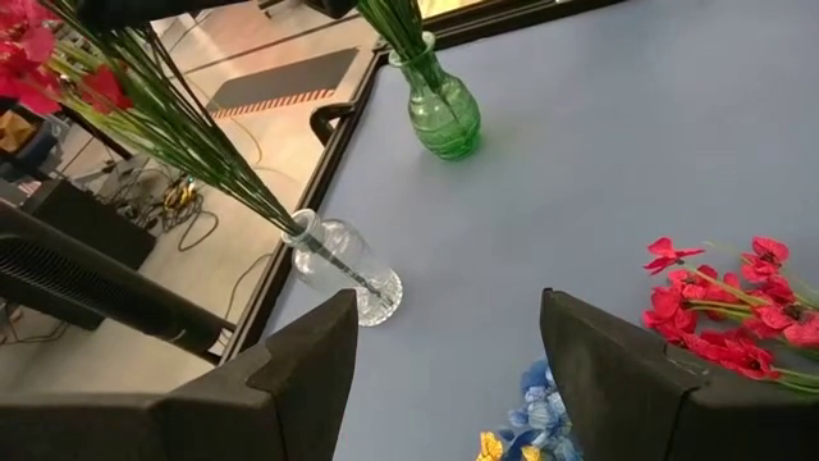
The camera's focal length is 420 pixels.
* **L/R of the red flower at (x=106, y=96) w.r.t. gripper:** left
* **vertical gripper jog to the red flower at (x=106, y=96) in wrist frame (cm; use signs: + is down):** -5.0
